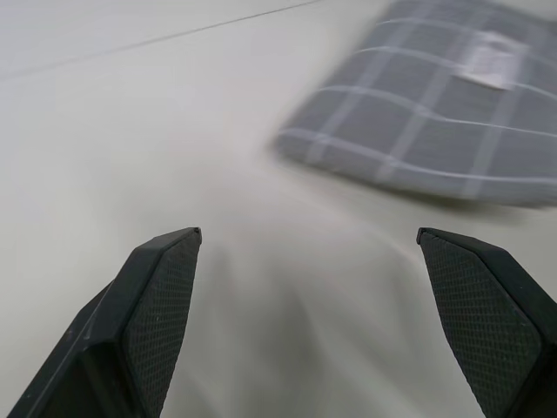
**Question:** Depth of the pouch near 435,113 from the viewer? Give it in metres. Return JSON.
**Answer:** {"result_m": 0.198}

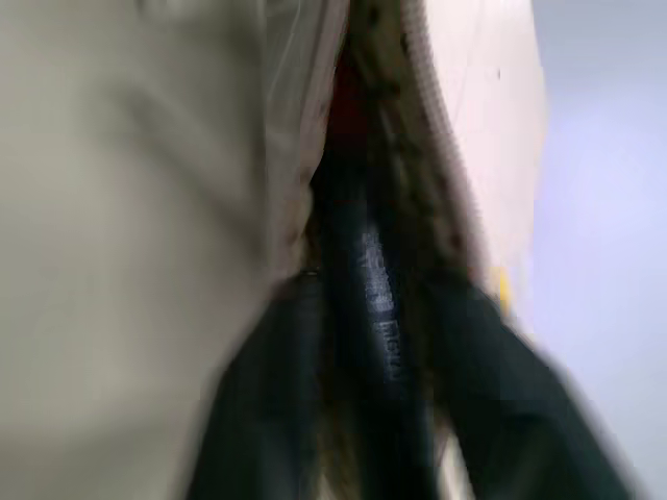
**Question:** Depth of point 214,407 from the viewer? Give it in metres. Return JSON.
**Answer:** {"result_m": 0.062}

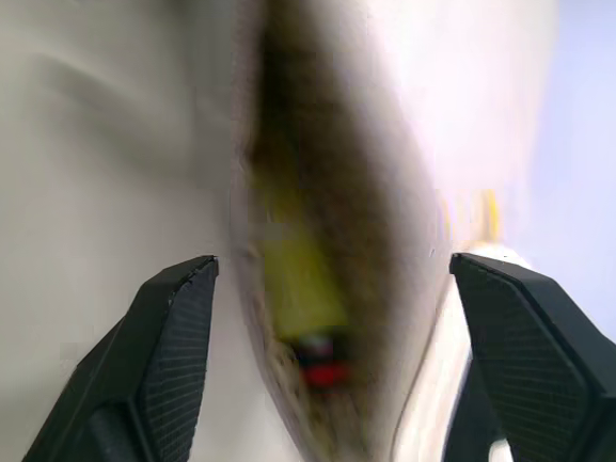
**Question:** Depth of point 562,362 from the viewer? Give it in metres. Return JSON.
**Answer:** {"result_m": 0.064}

